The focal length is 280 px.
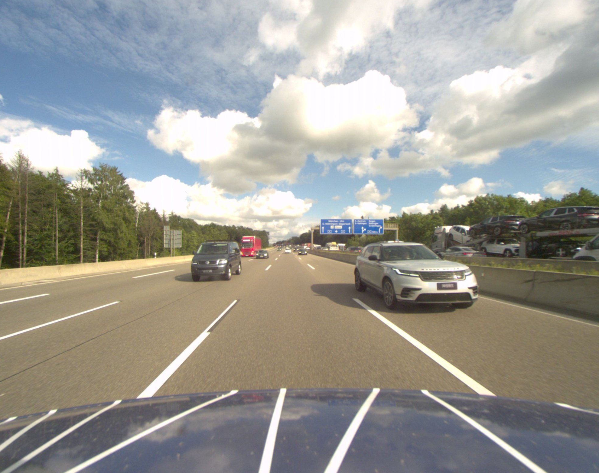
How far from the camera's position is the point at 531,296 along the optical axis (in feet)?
24.5

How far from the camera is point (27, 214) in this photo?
41566mm

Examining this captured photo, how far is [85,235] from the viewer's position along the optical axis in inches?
2103

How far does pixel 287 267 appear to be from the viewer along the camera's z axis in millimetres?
23300

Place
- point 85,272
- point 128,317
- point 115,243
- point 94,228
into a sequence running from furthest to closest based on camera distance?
point 115,243 > point 94,228 > point 85,272 > point 128,317

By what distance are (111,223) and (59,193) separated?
35.7ft

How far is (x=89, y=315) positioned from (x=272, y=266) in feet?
60.1

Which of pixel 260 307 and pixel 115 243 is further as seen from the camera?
pixel 115 243

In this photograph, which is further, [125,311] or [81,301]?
[81,301]

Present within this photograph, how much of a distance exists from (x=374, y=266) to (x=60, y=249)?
53949mm

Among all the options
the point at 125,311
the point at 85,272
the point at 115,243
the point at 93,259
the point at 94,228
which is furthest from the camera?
the point at 115,243

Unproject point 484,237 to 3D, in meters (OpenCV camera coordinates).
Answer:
(15.46, 0.16, 24.23)

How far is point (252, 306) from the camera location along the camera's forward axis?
25.9ft

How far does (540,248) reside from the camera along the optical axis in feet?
62.6

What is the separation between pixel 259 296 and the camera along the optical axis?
951 cm

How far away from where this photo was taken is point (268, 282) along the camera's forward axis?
1324 centimetres

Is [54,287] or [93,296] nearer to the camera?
[93,296]

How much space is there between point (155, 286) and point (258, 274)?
6285 millimetres

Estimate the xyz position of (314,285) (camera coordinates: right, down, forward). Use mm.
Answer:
(623, 2155, 12048)

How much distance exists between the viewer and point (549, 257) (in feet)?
61.7

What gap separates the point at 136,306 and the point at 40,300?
4.67 metres

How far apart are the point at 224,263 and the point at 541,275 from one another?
11.8m

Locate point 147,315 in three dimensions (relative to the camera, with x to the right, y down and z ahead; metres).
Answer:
(-4.02, 2.08, 6.91)
